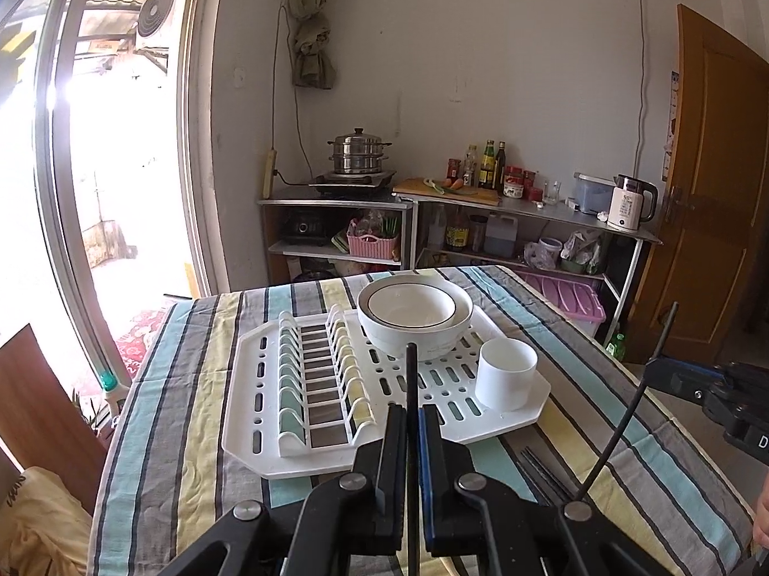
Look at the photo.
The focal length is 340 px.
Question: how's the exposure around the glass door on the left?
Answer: Overexposed, washed out by daylight

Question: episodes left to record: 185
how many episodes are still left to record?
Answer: 185 episodes

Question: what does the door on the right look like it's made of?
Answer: Brown wood

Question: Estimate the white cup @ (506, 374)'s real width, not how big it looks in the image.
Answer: 6.8 centimetres

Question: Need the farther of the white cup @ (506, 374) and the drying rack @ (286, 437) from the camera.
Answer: the white cup

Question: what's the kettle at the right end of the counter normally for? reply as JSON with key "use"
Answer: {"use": "boiling water"}

